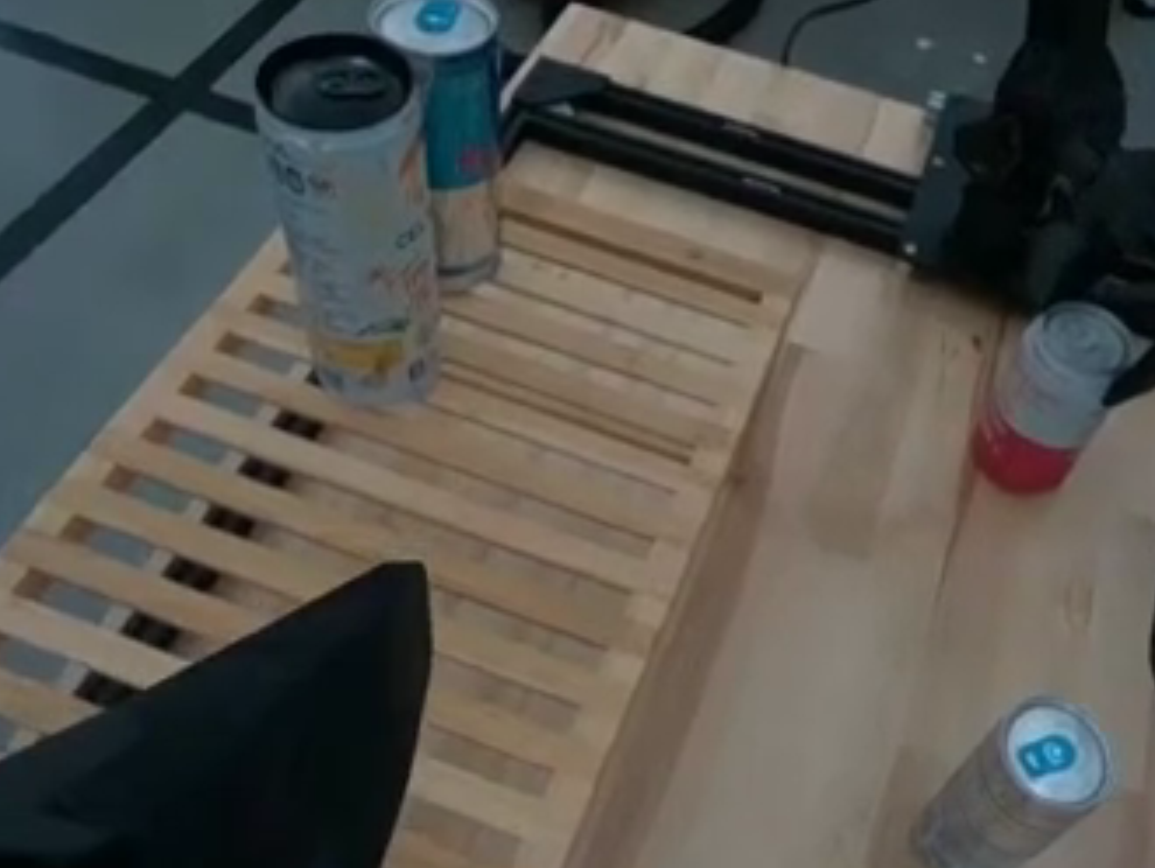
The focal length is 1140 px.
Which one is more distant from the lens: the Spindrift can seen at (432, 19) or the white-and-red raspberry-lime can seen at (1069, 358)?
Of the Spindrift can seen at (432, 19) and the white-and-red raspberry-lime can seen at (1069, 358), the camera is farther from the white-and-red raspberry-lime can.
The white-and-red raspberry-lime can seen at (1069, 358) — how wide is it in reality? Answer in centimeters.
The white-and-red raspberry-lime can seen at (1069, 358) measures 6.7 centimetres across.
